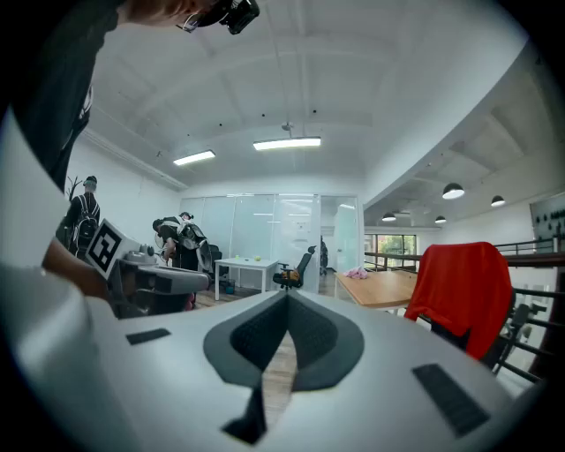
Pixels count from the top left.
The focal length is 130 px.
Input: What distance separates point (380, 143) from the camera? (in m) A rough figure will do. Format: JSON
Output: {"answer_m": 2.1}
Input: What's the depth of point (400, 294) in this frame? (in m) A rough figure will do. Format: JSON
Output: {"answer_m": 0.8}
Input: How far does the camera sit from point (300, 147)? (in m) A rough figure will do. Format: JSON
Output: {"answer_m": 3.3}
Input: Please report the distance between the lens and point (264, 254). (in m) A rough figure will do. Format: JSON
Output: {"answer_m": 3.2}
Input: Point (357, 184): less than 5 m from camera? Format: JSON
Output: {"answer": true}
Input: Is it more than 6 m from the camera to point (307, 150)? Format: JSON
Output: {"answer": false}
